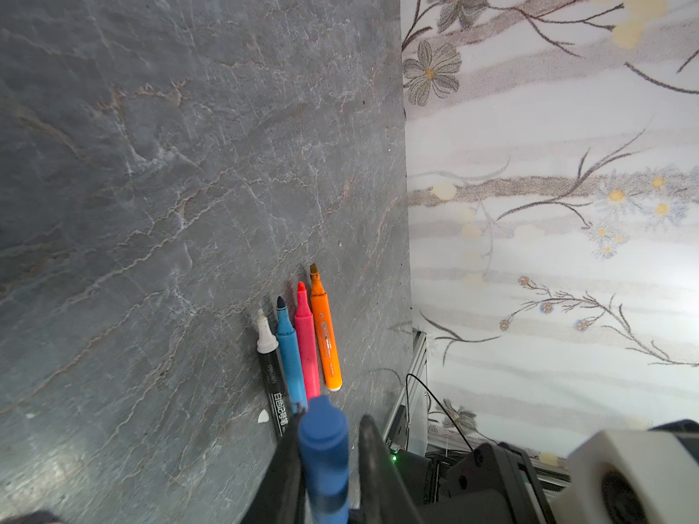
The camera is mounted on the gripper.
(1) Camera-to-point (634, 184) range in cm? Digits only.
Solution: 48.8
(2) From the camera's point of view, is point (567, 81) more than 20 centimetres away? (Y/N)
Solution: Y
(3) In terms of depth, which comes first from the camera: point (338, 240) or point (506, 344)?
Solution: point (338, 240)
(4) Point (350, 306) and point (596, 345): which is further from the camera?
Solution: point (596, 345)
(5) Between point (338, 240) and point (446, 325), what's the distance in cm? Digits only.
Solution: 48.1
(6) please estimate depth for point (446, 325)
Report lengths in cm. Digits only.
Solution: 69.2
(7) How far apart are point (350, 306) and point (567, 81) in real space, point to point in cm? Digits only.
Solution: 48.4
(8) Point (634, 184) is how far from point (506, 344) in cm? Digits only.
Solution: 34.2
